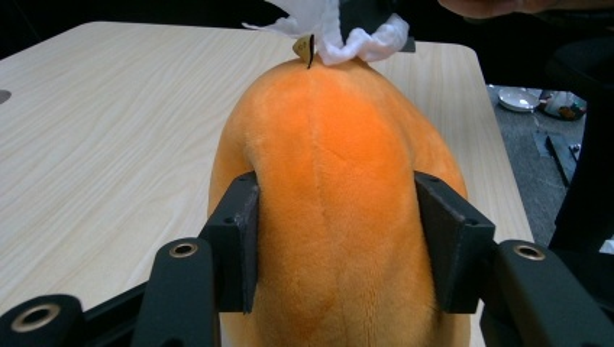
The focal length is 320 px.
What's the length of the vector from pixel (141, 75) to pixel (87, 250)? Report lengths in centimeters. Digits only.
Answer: 24.2
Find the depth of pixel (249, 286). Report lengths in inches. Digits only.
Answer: 3.0
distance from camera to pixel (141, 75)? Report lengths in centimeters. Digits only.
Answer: 36.5
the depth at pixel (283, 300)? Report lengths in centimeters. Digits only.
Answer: 7.7
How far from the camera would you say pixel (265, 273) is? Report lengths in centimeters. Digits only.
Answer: 8.2
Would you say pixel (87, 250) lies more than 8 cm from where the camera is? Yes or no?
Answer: Yes.
